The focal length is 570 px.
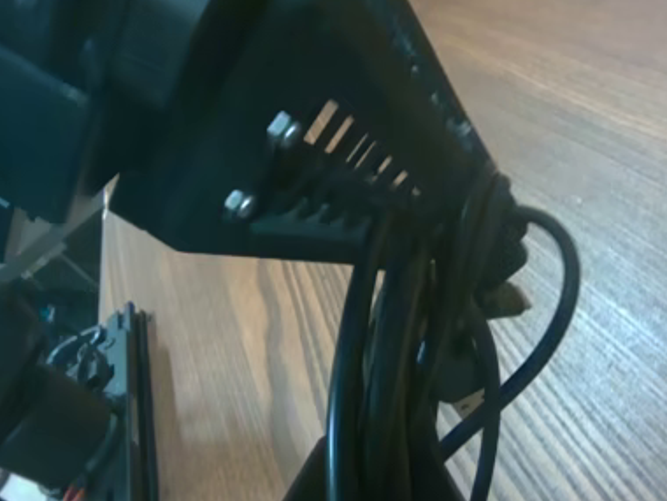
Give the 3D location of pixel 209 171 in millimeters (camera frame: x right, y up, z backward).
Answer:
(-23, 15, -110)

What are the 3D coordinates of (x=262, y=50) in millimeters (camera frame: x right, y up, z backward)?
(-11, 32, -93)

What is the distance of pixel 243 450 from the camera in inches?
13.20

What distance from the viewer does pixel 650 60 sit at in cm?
34.3

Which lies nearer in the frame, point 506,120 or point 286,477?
point 286,477

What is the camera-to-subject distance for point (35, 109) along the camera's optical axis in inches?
3.30

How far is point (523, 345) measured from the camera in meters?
0.269

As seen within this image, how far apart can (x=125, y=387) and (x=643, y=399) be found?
32.4 cm

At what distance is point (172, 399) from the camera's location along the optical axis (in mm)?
408

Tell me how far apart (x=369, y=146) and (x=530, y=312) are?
20.1cm

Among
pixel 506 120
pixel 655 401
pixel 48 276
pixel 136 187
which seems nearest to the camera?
pixel 136 187

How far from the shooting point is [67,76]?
0.080 meters

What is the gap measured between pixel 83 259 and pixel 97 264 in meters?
0.053

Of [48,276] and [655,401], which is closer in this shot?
[655,401]

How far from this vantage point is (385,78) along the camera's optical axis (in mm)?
98

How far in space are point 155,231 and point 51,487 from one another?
0.966 feet

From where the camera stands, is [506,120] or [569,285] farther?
[506,120]

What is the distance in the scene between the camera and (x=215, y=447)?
352 mm

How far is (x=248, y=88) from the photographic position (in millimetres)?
98

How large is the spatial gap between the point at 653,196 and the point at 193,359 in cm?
32.1

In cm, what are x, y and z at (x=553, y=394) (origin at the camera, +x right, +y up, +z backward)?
(9.8, -6.4, -24.4)

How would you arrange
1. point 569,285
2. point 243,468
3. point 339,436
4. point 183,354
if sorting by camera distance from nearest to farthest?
point 339,436 < point 569,285 < point 243,468 < point 183,354

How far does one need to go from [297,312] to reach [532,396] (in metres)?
0.182
